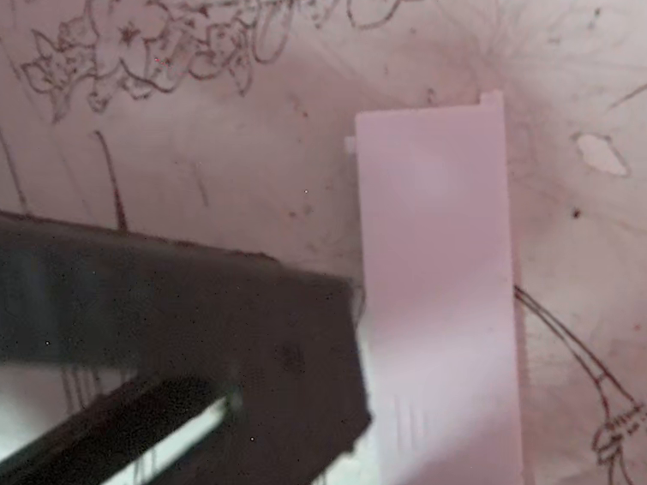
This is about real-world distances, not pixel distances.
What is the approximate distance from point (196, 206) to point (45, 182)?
36mm

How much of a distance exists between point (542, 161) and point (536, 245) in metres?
0.013

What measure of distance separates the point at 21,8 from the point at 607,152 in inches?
4.67

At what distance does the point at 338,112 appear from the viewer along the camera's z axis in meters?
0.104

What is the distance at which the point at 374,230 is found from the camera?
0.094 meters

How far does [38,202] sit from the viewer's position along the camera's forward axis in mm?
135

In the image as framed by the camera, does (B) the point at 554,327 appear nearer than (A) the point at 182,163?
Yes

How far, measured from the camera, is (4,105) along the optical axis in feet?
0.449

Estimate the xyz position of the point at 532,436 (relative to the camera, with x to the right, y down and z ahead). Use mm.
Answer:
(35, 30, 92)

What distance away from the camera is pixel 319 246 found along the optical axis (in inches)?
4.23

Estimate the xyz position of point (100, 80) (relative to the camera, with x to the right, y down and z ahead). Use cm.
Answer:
(-4.2, -3.0, 12.6)

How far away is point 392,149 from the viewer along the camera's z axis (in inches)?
3.63

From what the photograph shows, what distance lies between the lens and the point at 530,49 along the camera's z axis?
0.088m

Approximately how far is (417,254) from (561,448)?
39mm

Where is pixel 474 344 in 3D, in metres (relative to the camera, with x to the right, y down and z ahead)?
(0.025, 0.015, 0.091)

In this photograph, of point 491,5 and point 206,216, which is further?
point 206,216

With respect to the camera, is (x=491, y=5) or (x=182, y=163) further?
(x=182, y=163)

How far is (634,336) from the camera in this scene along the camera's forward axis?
0.084 metres

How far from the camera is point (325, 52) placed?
10.4cm

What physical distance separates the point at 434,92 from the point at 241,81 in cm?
3.7

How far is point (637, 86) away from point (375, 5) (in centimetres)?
4.6
